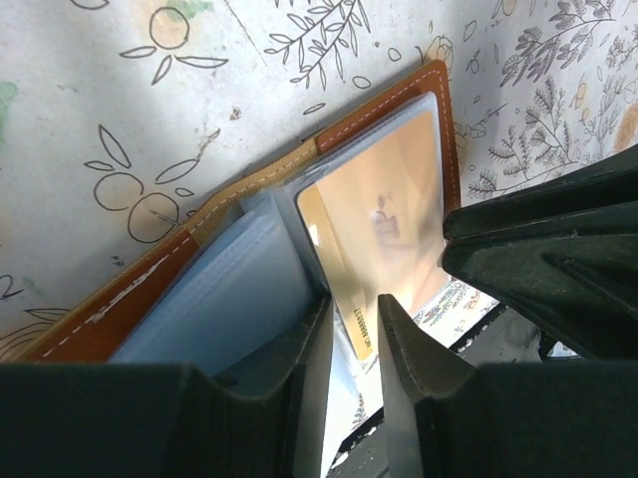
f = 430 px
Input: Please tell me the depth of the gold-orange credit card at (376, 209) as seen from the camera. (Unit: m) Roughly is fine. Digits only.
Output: 0.14
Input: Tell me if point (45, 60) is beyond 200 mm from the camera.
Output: no
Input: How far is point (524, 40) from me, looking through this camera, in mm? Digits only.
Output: 174
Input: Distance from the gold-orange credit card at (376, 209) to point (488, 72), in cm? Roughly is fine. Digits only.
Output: 8
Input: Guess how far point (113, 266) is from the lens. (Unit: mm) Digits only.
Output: 104
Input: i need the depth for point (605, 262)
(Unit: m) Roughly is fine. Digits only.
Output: 0.13
